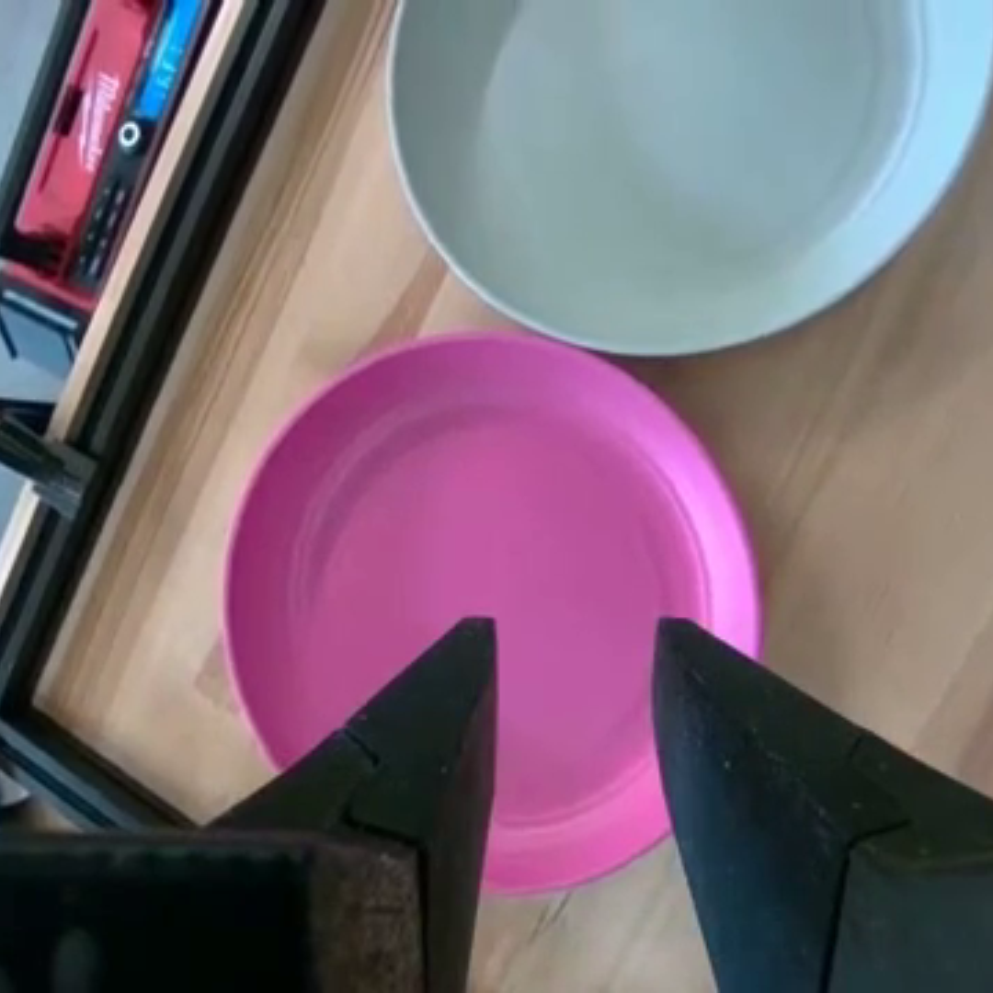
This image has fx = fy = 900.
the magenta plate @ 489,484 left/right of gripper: left
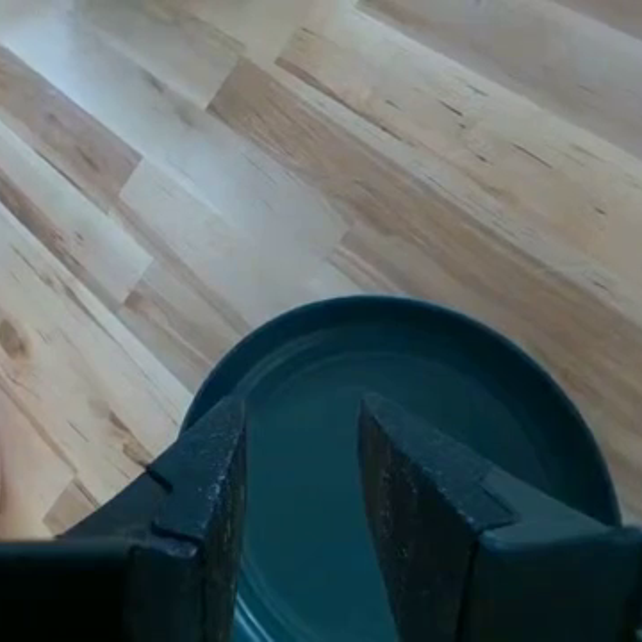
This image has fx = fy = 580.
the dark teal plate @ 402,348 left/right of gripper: right
